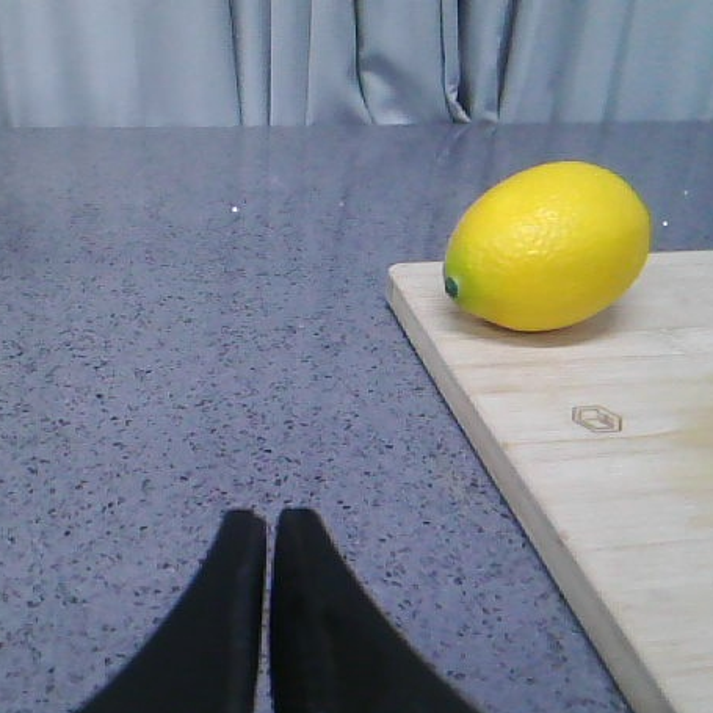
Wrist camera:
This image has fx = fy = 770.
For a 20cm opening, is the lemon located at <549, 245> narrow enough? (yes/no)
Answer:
Yes.
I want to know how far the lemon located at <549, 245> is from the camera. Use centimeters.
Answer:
29.3cm.
